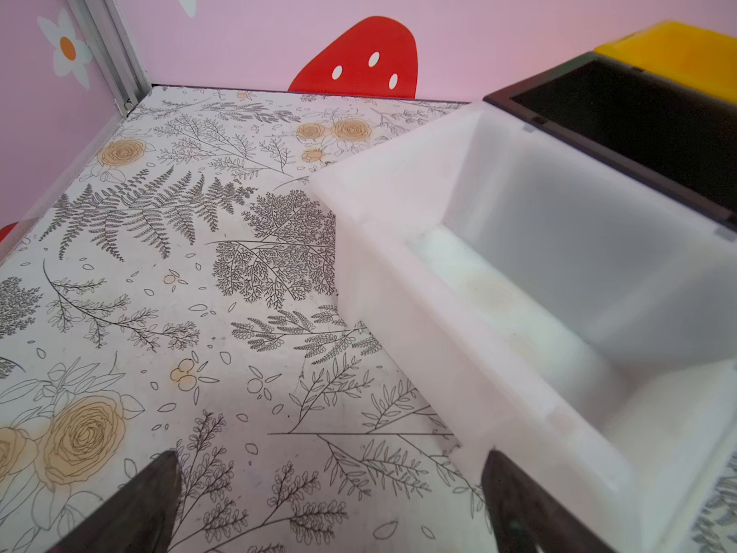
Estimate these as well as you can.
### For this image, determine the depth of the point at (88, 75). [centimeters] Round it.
Maybe 32 centimeters.

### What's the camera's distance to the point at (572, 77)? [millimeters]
It's about 236 millimeters away.

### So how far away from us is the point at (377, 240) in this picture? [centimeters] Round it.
Estimated at 12 centimeters.

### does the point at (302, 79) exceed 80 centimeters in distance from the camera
no

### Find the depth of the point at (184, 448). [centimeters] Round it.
Close to 14 centimeters.

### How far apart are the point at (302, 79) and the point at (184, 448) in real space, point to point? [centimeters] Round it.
I get 39 centimeters.

